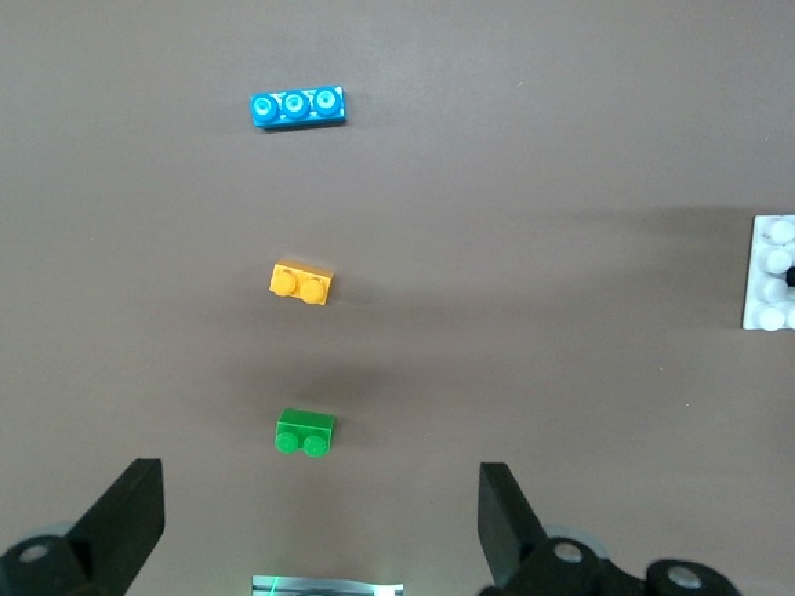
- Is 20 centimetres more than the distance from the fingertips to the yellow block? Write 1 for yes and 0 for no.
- 0
